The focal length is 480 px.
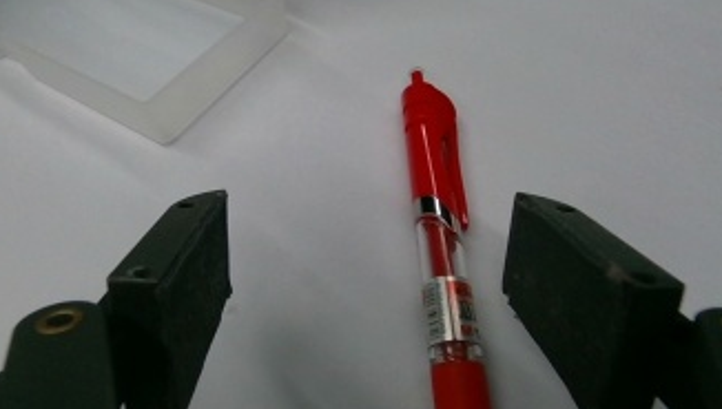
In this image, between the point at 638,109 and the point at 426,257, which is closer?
the point at 426,257

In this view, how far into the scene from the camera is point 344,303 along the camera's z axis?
0.122 metres

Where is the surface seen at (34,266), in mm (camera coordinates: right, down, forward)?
(-92, 18, 127)

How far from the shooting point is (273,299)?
0.123 metres

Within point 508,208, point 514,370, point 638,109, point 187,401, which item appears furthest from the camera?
point 638,109

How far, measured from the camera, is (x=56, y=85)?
161mm

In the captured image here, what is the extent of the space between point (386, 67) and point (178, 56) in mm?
78

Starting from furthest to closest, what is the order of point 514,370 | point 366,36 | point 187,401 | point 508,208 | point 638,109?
point 366,36, point 638,109, point 508,208, point 514,370, point 187,401

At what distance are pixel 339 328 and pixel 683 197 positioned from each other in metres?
0.101

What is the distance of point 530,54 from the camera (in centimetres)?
17.3

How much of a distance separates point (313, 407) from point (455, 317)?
38mm

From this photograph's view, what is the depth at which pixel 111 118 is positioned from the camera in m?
0.156

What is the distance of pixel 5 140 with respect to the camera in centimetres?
15.3

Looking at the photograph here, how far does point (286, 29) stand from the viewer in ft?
0.589

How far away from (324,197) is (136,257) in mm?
74

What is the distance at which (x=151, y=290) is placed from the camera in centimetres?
6.4

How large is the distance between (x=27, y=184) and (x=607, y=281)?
158mm

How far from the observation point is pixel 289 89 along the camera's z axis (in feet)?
0.538

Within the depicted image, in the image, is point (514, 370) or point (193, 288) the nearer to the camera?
point (193, 288)

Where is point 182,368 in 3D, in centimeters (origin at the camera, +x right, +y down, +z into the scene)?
(-2.8, 2.5, 7.3)

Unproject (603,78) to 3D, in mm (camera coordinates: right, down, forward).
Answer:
(81, -42, 166)

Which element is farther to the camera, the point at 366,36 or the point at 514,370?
the point at 366,36

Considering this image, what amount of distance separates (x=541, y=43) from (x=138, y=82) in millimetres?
146
